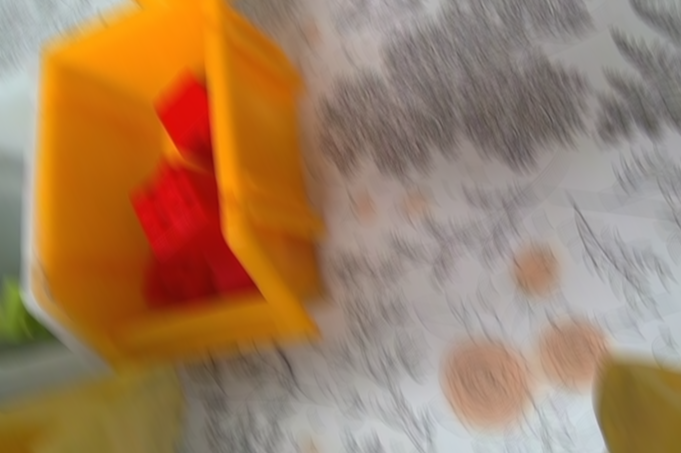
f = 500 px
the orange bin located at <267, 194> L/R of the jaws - left
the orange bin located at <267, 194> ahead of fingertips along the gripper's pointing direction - 13 cm
